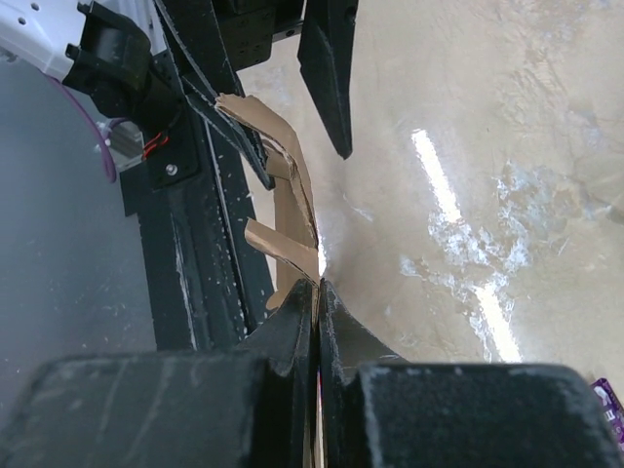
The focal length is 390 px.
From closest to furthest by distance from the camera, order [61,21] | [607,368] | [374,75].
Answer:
[607,368], [61,21], [374,75]

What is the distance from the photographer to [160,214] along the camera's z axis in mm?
470

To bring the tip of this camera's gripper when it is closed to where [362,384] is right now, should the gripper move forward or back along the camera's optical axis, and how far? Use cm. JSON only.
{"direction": "back", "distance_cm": 11.5}

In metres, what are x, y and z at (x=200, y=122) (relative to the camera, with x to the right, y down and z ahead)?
(-0.153, -0.150, 0.488)

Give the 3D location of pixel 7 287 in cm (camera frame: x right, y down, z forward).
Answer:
(-42.6, 6.4, 51.6)

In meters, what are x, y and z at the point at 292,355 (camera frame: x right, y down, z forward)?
(-0.005, 0.023, 0.076)

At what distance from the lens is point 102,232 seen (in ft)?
1.611

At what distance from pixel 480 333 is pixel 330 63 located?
10.60 inches

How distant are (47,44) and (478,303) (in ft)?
1.482

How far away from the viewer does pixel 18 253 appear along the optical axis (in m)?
0.525

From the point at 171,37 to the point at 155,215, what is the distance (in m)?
0.325

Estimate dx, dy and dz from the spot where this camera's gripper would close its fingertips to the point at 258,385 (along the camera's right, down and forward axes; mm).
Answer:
(-4, -4, -113)

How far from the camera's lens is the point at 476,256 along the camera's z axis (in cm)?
36.2

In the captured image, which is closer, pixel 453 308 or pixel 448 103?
pixel 453 308

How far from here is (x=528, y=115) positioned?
377mm

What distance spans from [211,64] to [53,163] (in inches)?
19.54

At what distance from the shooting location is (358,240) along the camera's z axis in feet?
1.310

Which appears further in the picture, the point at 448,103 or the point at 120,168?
the point at 120,168

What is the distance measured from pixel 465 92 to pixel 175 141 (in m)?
0.346

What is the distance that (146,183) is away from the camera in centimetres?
48.6

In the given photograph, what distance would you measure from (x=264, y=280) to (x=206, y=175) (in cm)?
15.3

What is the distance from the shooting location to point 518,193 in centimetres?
36.4

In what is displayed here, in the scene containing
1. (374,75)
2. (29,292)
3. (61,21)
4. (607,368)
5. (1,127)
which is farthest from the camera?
(1,127)

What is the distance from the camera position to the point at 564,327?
1.079 ft

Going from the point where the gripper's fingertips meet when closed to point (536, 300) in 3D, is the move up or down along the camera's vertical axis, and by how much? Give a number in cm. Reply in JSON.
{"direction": "down", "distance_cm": 3.6}

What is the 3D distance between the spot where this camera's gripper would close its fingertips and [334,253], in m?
0.255
